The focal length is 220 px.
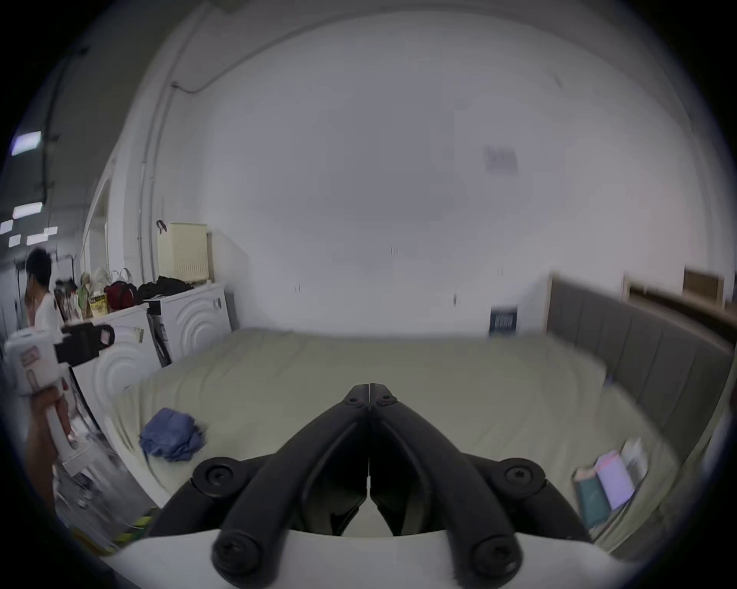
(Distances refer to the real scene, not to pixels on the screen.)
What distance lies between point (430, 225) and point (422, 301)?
16.89 inches

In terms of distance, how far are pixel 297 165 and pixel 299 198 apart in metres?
0.232

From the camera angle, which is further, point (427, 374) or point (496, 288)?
point (496, 288)

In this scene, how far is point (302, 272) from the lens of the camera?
1355mm

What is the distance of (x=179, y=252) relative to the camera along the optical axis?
115.6 cm

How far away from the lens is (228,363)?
0.882 m

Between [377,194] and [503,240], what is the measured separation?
0.764 metres

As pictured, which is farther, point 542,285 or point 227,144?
point 227,144

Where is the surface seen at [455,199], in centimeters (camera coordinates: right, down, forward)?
(48.2, -52.9, 107.0)

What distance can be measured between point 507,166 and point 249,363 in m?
1.733

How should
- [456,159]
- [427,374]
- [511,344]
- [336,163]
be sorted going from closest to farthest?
[427,374], [511,344], [456,159], [336,163]

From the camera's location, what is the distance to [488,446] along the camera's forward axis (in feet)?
1.322

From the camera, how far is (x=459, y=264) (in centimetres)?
113.9

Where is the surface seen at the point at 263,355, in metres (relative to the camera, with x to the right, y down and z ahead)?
(-0.528, 0.304, 0.987)

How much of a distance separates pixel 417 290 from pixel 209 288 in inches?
54.27

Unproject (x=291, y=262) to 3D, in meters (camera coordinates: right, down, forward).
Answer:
(-0.508, -0.210, 1.361)

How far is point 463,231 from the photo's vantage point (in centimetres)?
109.8

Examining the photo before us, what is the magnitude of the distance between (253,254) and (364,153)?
1.024m

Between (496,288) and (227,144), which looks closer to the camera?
(496,288)

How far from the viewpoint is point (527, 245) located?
1.015 meters

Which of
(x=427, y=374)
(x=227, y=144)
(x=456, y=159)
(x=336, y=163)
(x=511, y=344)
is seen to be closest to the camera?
(x=427, y=374)

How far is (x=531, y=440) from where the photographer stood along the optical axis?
1.214ft

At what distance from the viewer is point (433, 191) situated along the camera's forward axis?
1.087 m
